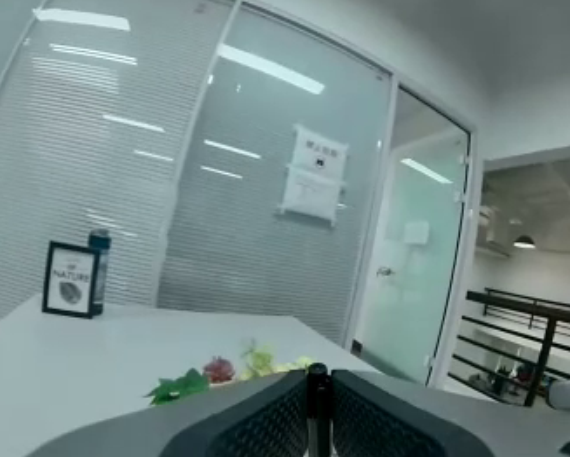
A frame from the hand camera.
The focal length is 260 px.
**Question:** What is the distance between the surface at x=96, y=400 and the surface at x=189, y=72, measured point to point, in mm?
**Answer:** The distance is about 1398 millimeters.

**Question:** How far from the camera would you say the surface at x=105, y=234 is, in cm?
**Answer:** About 73.9 centimeters from the camera.

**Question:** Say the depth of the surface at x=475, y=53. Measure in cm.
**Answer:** It's 192.3 centimeters away.

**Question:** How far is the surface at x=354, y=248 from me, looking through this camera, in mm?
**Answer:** It's roughly 1503 millimeters from the lens.

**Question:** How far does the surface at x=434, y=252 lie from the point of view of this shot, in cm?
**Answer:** About 192.4 centimeters.

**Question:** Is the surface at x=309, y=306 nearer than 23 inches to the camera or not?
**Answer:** no

